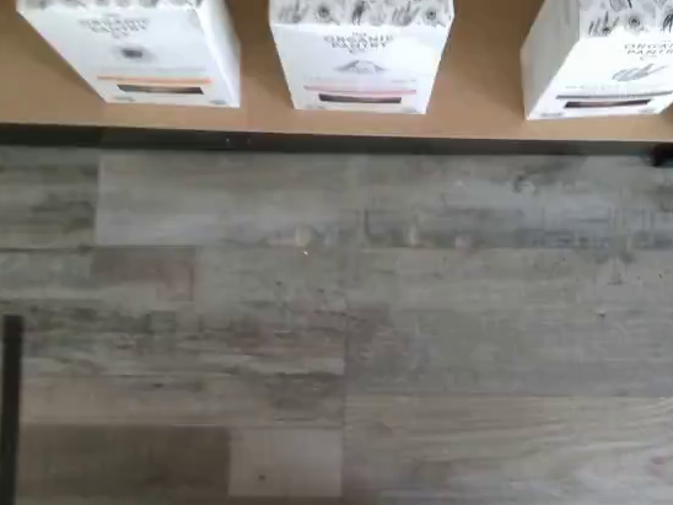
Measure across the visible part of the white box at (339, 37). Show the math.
Actual span ≈ 11.9 cm
Edge pixels: (274, 37), (447, 37)
Span in the image = 447 − 274 = 173 px
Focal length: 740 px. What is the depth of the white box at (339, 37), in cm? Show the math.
Depth = focal length × actual span / span in the image = 740 × 11.9 / 173 = 50.9 cm
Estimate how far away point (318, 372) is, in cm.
71.0
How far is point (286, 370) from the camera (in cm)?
71.0
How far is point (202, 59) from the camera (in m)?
0.57
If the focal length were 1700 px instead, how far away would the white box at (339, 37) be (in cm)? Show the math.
Depth = focal length × actual span / span in the image = 1700 × 11.9 / 173 = 116.9 cm
